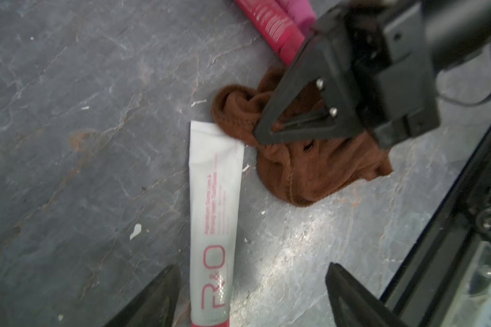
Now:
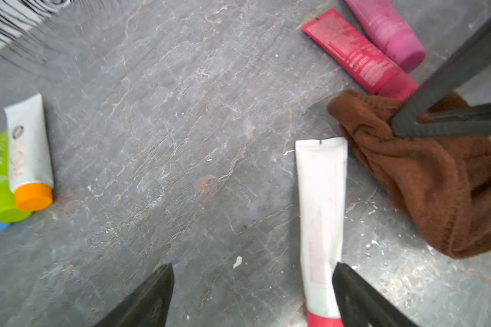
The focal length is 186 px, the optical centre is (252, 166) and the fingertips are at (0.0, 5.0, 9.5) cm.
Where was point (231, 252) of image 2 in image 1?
[125, 221]
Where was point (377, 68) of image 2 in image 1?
[279, 24]
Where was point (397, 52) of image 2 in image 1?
[295, 14]
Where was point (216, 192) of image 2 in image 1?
[99, 149]
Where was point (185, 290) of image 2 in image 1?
[52, 284]
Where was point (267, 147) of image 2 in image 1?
[170, 96]
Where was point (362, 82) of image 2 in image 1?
[267, 37]
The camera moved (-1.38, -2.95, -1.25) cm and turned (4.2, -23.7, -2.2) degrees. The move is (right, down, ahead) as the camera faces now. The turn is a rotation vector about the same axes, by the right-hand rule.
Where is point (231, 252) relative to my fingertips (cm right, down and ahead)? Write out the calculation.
Match in image 1: (125, 221)
Lens distortion: small, but non-square pixels can throw off triangulation
Depth by eye ≈ 18.2 cm
Right of the camera ≈ -2.1 cm
Down from the camera ≈ 7.8 cm
From the fingertips = (right, down, depth) - fingertips = (-2.1, 7.8, 18.2) - (0.0, 5.0, 9.5) = (-2.1, 2.8, 8.7) cm
Between the fingers? no
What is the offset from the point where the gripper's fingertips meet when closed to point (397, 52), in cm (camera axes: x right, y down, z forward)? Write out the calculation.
Match in image 1: (295, 14)
Lens distortion: small
Corrected for the turn = (295, 14) rotated by (-4.2, 23.7, 2.2) degrees = (392, 10)
Shift in y = 10 - 52 = -42 px
Pixels from centre = 10 - 166 = -156 px
Depth = (focal length · move down - pixels from centre · move ahead) / shift = (186 · (-2.95) - (-156) · (-1.25)) / (-42) = (-548.7 - 195) / (-42) = -743.7 / (-42) = 17.7 cm
Right of the camera ≈ 13.9 cm
Down from the camera ≈ -10.2 cm
From the fingertips = (right, down, depth) - fingertips = (13.9, -10.2, 17.7) - (0.0, 5.0, 9.5) = (13.9, -15.2, 8.2) cm
Between the fingers? no
